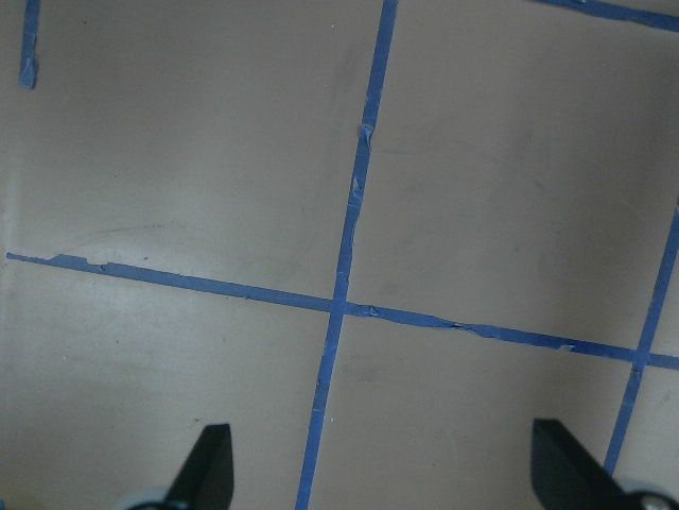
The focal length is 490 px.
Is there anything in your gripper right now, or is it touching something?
No, the gripper is open and isn't holding anything.
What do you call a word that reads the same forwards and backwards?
A palindrome
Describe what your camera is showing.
Two dark gripper fingers are spread apart over a plain, scuffed greyish surface marked into a grid with strips of blue tape.
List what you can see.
Blue tape lines, a greyish-beige surface, dark gripper fingers
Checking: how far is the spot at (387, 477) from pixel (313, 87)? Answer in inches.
12.0
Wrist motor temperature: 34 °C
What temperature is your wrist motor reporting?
34 °C
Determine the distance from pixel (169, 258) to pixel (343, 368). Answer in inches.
6.1
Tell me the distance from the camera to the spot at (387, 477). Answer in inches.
15.5
